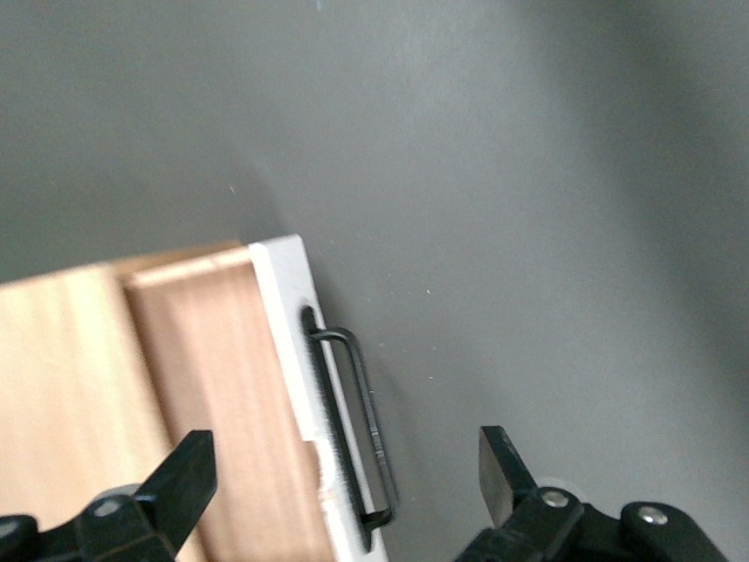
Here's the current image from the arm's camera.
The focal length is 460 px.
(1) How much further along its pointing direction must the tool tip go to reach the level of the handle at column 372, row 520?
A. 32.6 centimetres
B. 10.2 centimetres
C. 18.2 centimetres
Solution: C
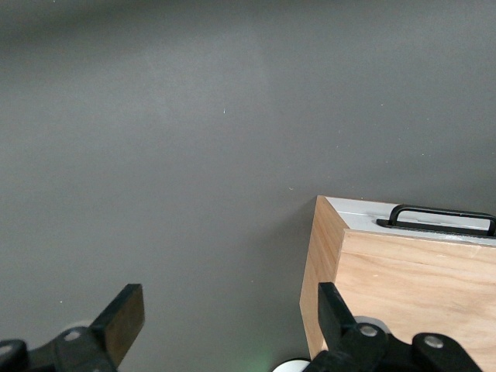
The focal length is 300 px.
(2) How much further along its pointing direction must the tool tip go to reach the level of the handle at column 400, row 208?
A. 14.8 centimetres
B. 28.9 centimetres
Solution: B
